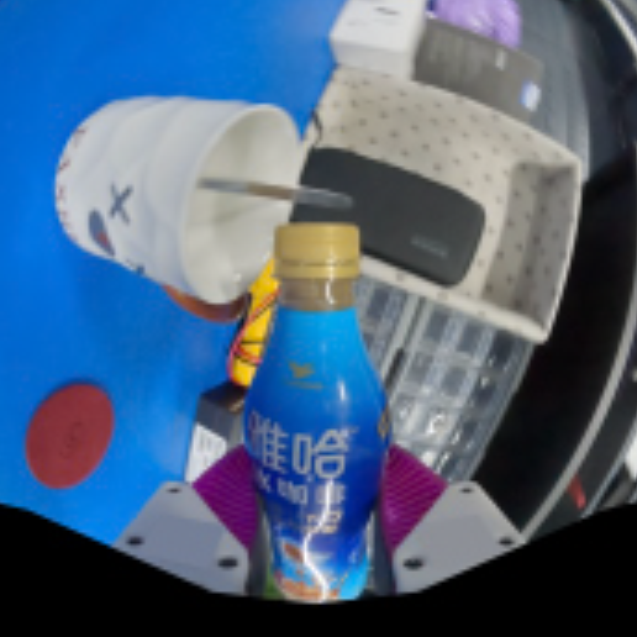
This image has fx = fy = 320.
Input: I'd like to know the distance between the white cup at pixel <168, 187> and the blue bottle at pixel <312, 435>.
Output: 84 millimetres
Input: I'd like to know the distance between the spot at pixel <227, 109> and the spot at pixel <272, 375>.
Output: 88 millimetres
Input: I'd like to know the distance between the spot at pixel <94, 372> and the spot at pixel <101, 157>.
Output: 145 millimetres
Input: I'd like to know the distance between the spot at pixel <512, 420> and the spot at pixel <264, 198>.
Output: 534 millimetres
Input: Can you tell if the white cup at pixel <168, 187> is closer to the camera than the spot at pixel <272, 375>?
Output: Yes
Input: closest to cam between the blue bottle at pixel <312, 435> and the spot at pixel <264, 198>?
Output: The blue bottle at pixel <312, 435>
Input: What distance separates the spot at pixel <512, 420> from the camera?
Output: 465 millimetres
Input: I need to know: is the spot at pixel <94, 372> nearer the camera than the spot at pixel <227, 109> is?
Output: No
